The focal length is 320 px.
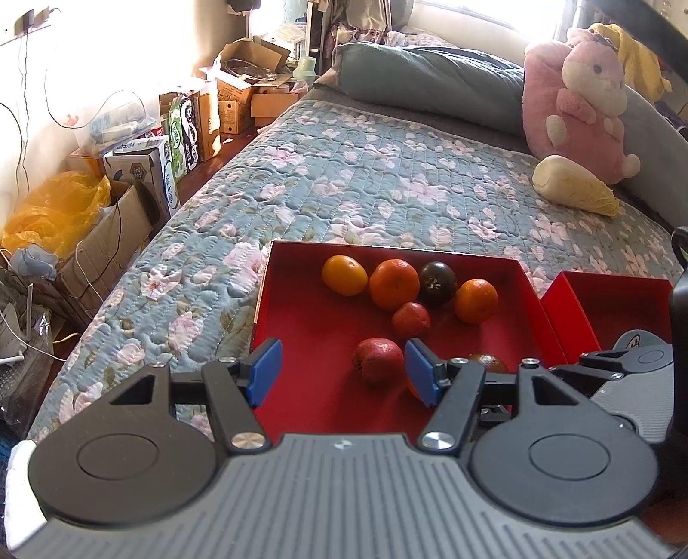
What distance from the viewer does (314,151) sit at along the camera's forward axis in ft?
1.495

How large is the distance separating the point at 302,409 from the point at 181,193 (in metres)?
1.296

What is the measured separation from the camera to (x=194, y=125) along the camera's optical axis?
128.1 centimetres

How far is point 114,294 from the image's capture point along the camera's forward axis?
246 mm

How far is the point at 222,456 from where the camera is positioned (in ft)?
0.174

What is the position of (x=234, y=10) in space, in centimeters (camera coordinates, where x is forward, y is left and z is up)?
(143.7, 69.6, 163.0)

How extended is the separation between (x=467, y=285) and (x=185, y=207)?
0.323 metres

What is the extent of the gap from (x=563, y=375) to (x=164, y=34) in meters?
1.777

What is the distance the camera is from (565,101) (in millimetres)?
485

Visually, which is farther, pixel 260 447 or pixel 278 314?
pixel 278 314

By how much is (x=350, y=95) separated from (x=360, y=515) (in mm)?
768

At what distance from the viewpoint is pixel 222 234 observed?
309mm

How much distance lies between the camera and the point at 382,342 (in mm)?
212

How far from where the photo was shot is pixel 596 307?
0.869 ft

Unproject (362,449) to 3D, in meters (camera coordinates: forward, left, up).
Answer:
(0.054, -0.003, -0.034)

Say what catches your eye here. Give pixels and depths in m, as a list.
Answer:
- floral quilt (365, 172): 0.429 m
- cream pillow (572, 185): 0.429 m
- pink plush toy (576, 99): 0.469 m
- red fruit (378, 365): 0.204 m

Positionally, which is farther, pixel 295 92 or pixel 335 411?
pixel 295 92

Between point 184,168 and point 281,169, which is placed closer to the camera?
point 281,169
